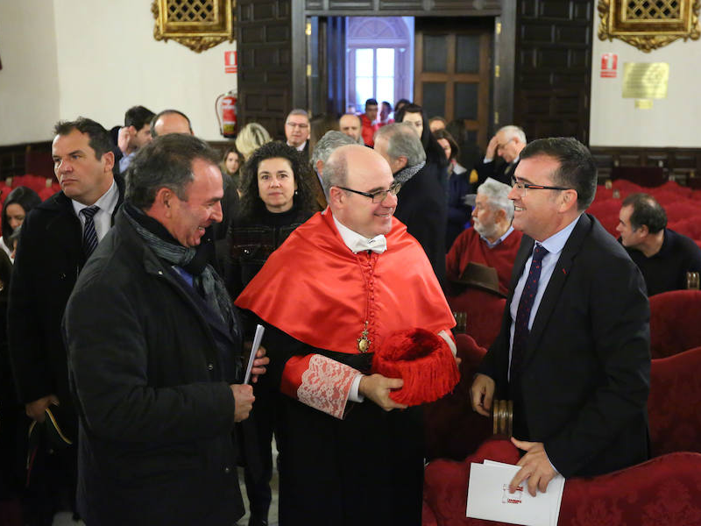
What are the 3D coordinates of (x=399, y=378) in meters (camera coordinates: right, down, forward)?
(0.14, 0.33, 2.23)

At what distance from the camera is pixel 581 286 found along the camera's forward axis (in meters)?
2.12

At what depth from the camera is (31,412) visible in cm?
299

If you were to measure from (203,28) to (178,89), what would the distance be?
1.13 m

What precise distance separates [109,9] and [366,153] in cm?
1226

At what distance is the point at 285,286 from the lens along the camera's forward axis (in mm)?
2544

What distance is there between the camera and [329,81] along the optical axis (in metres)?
11.8

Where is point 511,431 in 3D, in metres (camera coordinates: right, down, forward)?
(0.48, 0.51, 2.37)

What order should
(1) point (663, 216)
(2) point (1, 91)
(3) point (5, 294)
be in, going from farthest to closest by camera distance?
(2) point (1, 91) → (1) point (663, 216) → (3) point (5, 294)

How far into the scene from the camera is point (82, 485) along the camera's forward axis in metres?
2.10

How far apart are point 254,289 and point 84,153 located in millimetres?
961

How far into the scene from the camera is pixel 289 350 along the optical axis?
251 cm

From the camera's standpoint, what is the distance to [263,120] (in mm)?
11969

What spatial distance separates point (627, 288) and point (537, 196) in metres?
0.36

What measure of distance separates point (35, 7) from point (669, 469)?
13.0 metres

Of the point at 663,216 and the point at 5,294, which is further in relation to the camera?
the point at 663,216

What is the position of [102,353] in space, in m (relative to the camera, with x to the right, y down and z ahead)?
(-0.58, 0.21, 1.83)

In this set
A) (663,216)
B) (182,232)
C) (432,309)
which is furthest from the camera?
(663,216)

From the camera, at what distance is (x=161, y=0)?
13009 millimetres

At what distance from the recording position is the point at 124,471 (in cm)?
197

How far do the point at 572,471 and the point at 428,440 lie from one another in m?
0.98

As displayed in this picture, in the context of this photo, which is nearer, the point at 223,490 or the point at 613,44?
the point at 223,490

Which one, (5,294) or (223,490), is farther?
(5,294)
